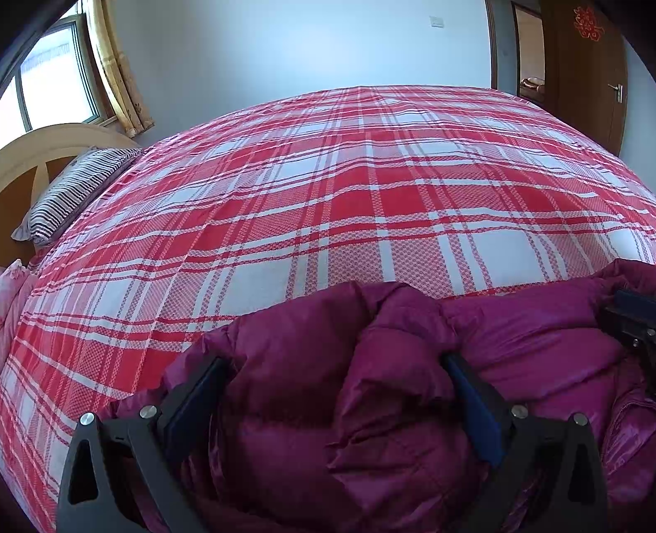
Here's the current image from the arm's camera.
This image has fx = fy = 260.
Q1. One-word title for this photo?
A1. Bedroom

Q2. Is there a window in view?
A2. Yes, at upper left.

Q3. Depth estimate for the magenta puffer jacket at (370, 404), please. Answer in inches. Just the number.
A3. 2.9

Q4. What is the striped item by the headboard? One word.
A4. Pillow

